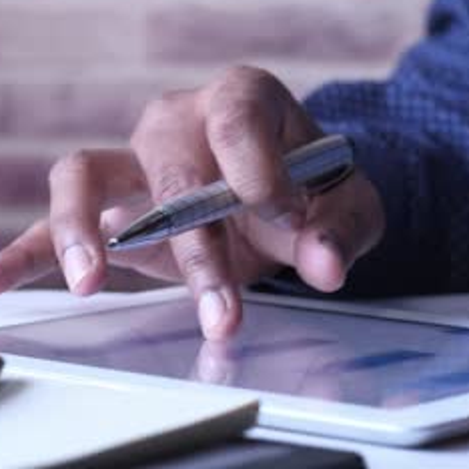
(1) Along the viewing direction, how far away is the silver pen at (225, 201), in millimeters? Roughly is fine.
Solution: 1013 millimeters.
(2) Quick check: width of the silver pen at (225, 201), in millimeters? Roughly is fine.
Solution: 13 millimeters.
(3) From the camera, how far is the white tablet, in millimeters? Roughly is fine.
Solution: 916 millimeters.
